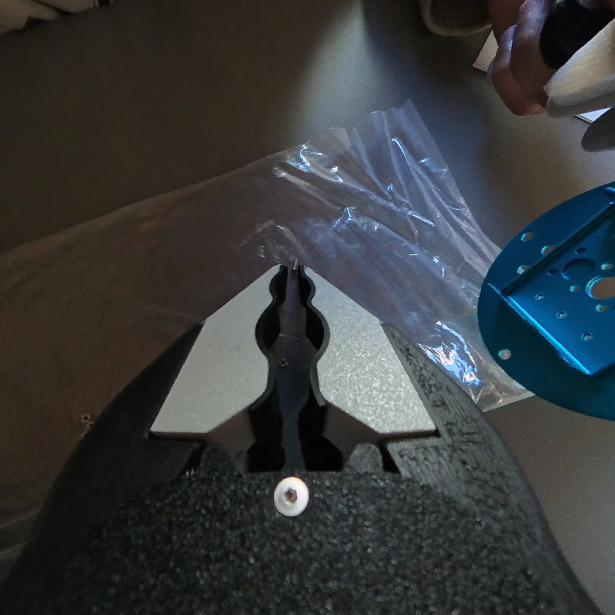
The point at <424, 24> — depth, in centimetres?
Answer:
Approximately 20.3 cm.
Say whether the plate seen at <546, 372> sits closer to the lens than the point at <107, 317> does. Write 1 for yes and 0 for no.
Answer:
1
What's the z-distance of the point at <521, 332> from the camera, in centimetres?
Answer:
The point at <521, 332> sits about 10.7 cm away.
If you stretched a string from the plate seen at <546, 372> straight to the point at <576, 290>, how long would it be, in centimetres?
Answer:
About 2.9 cm apart.
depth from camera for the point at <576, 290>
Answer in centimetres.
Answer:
The point at <576, 290> sits about 9.9 cm away.
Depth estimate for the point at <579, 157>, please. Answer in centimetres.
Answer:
Around 19.2 cm.
